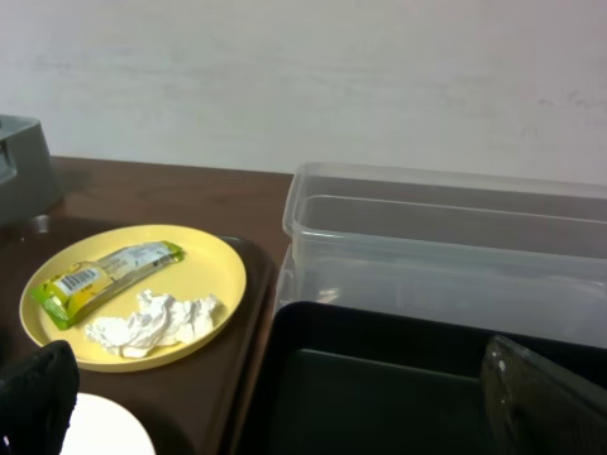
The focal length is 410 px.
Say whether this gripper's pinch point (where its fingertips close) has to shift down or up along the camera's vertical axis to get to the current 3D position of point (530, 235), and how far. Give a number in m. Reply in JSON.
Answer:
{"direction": "up", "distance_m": 0.027}

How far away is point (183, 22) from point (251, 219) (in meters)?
0.28

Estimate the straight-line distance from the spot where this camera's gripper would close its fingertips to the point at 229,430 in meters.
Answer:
0.20

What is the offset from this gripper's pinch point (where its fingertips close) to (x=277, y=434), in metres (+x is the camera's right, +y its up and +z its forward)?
(-0.009, -0.097, 0.165)

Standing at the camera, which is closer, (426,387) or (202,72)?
(426,387)

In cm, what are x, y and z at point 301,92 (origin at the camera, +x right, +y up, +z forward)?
(-0.3, 18.5, 56.3)

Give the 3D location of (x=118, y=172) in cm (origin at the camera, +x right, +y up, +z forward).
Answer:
(-27.5, 8.2, 58.7)

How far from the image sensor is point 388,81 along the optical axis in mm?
551

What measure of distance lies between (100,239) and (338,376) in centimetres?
26.1

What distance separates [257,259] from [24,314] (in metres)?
0.21

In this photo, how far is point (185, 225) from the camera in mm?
474

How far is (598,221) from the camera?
1.268 ft

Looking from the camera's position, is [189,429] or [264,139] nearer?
[189,429]

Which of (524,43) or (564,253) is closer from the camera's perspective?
(564,253)

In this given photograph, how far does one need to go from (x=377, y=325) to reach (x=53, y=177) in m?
0.43

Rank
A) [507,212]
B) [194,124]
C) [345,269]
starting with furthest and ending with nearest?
[194,124]
[507,212]
[345,269]

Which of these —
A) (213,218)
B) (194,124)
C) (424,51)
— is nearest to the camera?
(213,218)

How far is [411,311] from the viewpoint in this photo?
33.2 cm

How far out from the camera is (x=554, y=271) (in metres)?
0.36

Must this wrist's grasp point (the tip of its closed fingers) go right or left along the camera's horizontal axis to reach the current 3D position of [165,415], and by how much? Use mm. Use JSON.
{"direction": "left", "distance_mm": 84}

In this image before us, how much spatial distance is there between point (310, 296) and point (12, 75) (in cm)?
57.3

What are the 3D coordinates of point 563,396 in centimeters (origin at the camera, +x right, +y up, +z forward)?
(4.3, -2.8, 7.1)

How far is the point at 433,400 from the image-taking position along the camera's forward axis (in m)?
0.29

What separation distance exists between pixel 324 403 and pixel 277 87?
42.1cm

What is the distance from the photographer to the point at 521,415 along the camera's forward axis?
0.08 m

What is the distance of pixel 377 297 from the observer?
1.057 feet

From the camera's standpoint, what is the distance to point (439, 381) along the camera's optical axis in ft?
1.01
